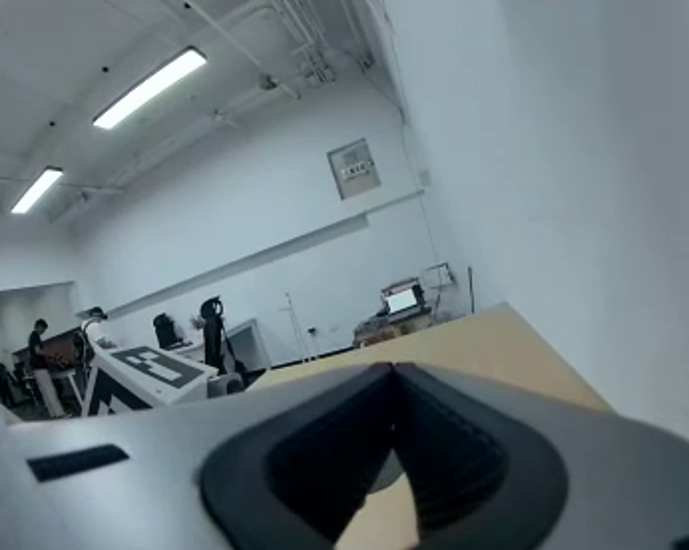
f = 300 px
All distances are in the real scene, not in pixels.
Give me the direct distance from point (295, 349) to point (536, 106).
approx 347 cm
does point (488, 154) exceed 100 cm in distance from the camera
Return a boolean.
false
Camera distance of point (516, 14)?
Its depth is about 22 cm.
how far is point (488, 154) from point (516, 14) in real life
Roughly 35 cm.
